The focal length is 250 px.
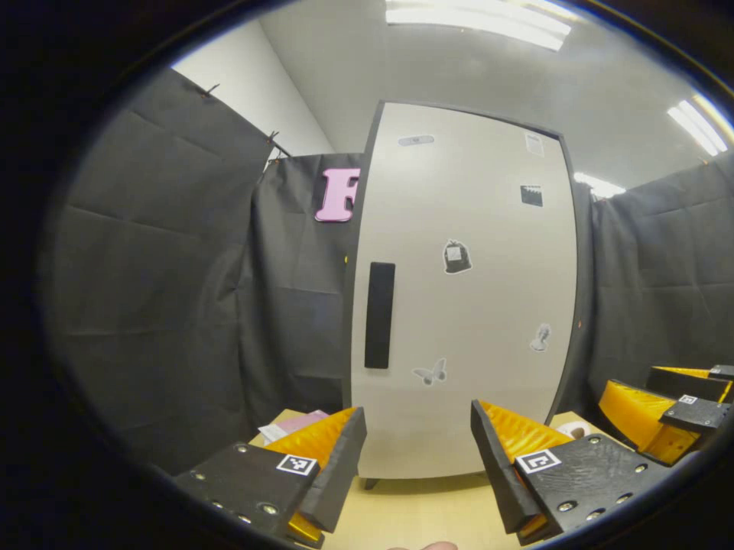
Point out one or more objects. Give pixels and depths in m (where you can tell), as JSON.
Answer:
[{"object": "black bar handle", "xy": [379, 314], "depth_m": 0.342}, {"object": "tall pale-grey cabinet", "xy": [472, 306], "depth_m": 0.329}, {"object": "table", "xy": [418, 511]}]

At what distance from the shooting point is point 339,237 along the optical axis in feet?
3.598

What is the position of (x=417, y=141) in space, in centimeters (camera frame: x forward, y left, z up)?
(36.2, -7.8, 26.6)

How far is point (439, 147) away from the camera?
356 mm

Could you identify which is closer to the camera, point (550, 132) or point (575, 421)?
point (550, 132)

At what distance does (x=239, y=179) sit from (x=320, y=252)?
0.611 m

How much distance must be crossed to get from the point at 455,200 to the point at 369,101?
2346mm

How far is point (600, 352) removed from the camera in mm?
663

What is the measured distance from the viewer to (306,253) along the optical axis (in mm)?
1085

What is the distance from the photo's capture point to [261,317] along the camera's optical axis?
1027mm

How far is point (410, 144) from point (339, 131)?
2.685 m

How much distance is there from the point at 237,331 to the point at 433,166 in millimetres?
1068

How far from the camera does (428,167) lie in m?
0.355

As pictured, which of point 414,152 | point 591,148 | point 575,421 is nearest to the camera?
point 414,152

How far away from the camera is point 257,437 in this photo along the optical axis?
0.588 metres

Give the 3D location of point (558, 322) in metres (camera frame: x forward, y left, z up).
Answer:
(0.306, -0.313, -0.092)

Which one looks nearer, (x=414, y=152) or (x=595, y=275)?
(x=414, y=152)

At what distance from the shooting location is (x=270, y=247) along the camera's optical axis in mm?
1083
